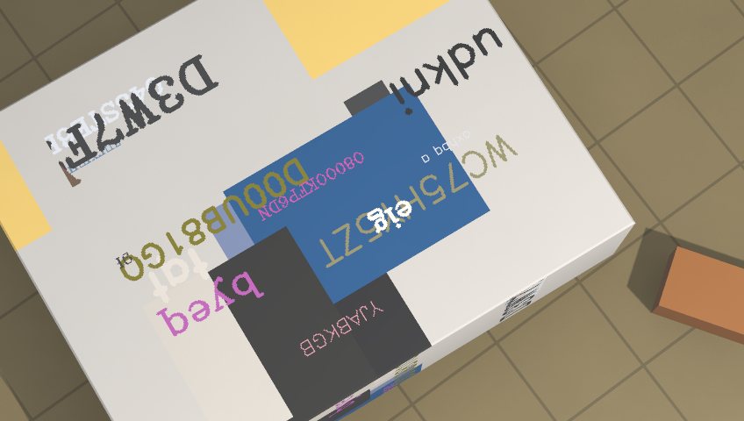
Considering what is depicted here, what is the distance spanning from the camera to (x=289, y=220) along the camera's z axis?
0.601 metres

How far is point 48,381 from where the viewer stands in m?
0.648

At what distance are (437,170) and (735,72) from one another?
0.503 ft

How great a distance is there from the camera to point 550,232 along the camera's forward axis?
1.969 ft

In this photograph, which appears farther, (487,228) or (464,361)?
(464,361)

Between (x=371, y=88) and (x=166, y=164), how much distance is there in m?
0.083

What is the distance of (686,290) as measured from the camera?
637 millimetres

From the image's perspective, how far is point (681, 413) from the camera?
644 mm

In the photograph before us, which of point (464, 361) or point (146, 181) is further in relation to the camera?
point (464, 361)

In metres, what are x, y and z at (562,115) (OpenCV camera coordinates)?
(0.073, -0.036, 0.610)

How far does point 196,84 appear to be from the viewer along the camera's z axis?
614mm

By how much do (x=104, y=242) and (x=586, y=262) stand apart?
187 mm

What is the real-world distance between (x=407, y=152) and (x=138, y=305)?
11.6 centimetres

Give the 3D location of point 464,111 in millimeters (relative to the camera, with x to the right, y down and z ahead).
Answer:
(35, -38, 611)

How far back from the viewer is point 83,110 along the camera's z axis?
0.611 m

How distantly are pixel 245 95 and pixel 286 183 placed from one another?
38 millimetres

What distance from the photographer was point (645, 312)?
65.4cm

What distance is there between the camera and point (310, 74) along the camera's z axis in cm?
61.4

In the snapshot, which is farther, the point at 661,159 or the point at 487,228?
the point at 661,159

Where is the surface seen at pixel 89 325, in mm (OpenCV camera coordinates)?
(-104, 43, 593)

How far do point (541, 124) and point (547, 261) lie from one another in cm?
5.3
